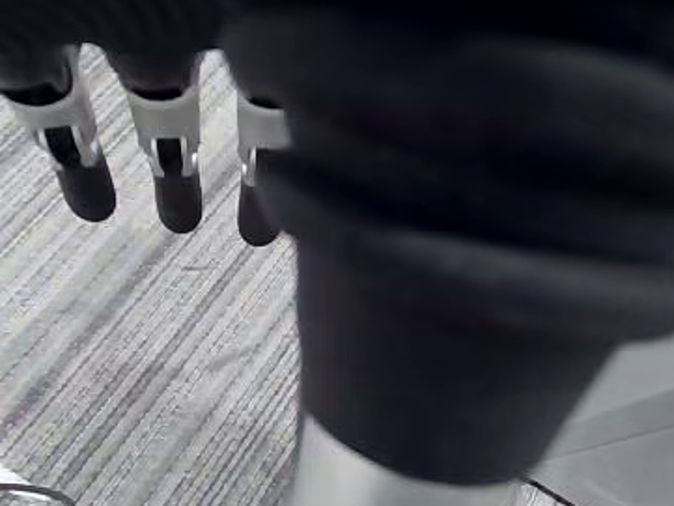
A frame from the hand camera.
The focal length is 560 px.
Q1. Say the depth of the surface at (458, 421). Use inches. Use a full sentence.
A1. The distance from the camera to the surface at (458, 421) is 3.5 in.

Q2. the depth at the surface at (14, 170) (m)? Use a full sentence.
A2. The camera sees the surface at (14, 170) at a depth of 0.581 m.

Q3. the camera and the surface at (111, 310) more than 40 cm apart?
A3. Yes.

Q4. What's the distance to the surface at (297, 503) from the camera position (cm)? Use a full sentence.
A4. From the viewpoint of this photo, the surface at (297, 503) is 12.2 cm away.

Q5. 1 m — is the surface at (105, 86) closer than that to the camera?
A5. Yes.

